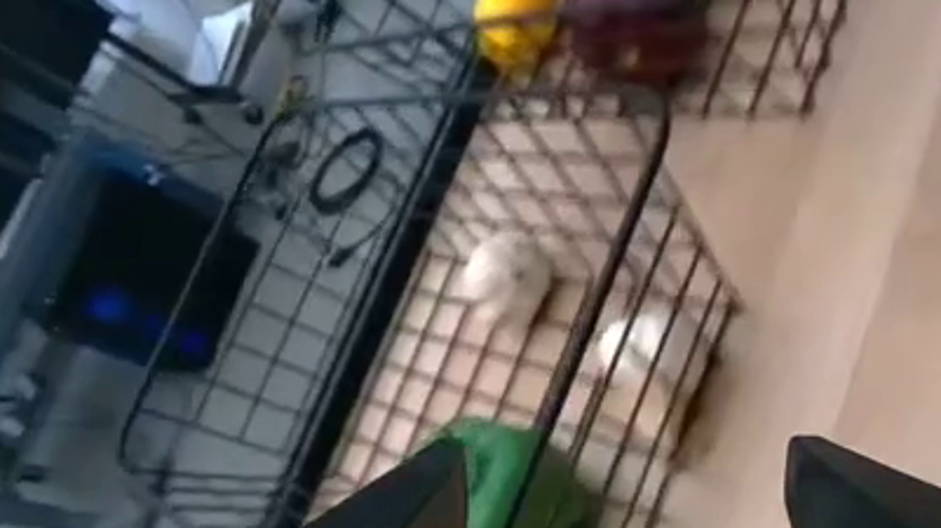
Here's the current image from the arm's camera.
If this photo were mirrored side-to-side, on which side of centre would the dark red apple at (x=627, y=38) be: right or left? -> left
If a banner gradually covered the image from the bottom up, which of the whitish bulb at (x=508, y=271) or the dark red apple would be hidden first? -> the whitish bulb
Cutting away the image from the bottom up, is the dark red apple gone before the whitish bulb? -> no
